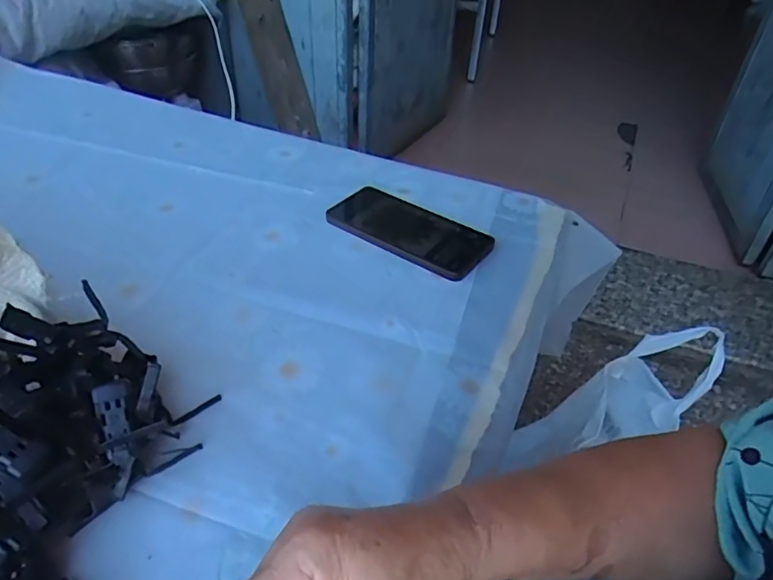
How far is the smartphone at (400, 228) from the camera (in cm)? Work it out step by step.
Edge pixels: (336, 203), (479, 262)
True span across the view ~ 15.7 cm
Span in the image = sqrt((479 - 336)**2 + (262 - 203)**2) = 155 px
Focal length ~ 540 px
Distance from the camera = focal length * true span / span in the image = 540 * 15.7 / 155 = 54.7 cm
